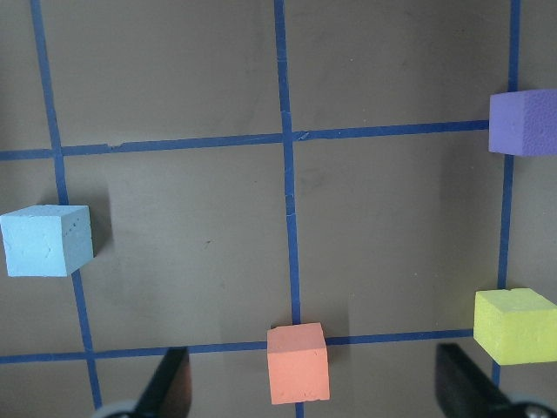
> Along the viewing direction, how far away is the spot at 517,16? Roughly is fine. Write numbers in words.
four hundred five millimetres
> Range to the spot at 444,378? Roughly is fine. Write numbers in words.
one hundred thirty-seven millimetres
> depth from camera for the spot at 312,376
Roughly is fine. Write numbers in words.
four hundred fifteen millimetres
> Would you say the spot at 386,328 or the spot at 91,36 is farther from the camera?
the spot at 386,328
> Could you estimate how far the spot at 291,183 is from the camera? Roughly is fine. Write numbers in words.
four hundred thirty-seven millimetres
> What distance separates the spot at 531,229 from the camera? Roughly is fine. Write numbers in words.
four hundred forty-nine millimetres
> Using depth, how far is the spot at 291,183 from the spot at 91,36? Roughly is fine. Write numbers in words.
two hundred fifty-two millimetres
